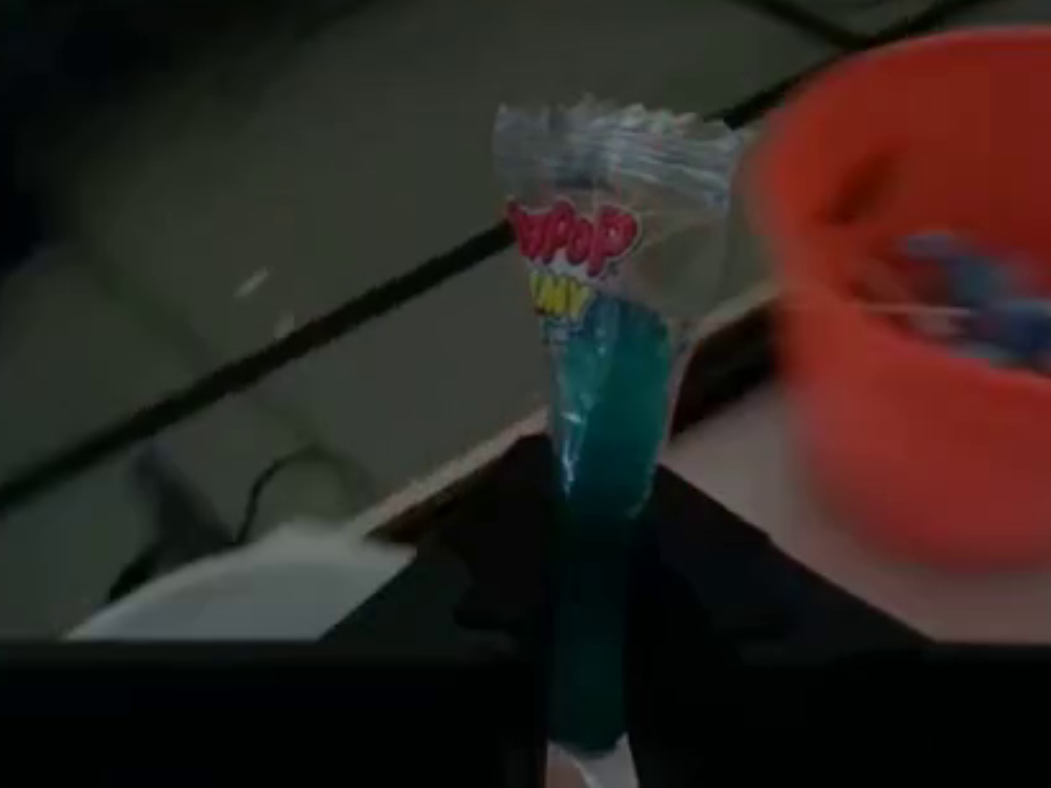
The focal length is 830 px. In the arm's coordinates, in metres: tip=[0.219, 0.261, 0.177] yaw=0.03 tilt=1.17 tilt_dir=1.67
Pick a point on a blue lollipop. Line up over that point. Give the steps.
Blue lollipop: pixel (599, 290)
Spot straight below the gripper: (581, 479)
Gap right in the picture ≈ 0.006 m
Gap up in the picture ≈ -0.001 m
Picture right, in the arm's axes = (cos(yaw), sin(yaw)) = (cos(0.03), sin(0.03)) = (1.000, 0.030)
Picture up, in the arm's axes = (-sin(yaw), cos(yaw)) = (-0.030, 1.000)
Move = gap right × picture right + gap up × picture up = 0.006 × (1.000, 0.030) + (-0.001) × (-0.030, 1.000) = (0.006, -0.001) m
New position = tip + move = (0.219, 0.261) + (0.006, -0.001) = (0.225, 0.260) m
Length of the move = √(0.006² + (-0.001)²) = 0.006 m
Lined up before moving (within 0.02 m)? 0.006 < 0.02, so yes
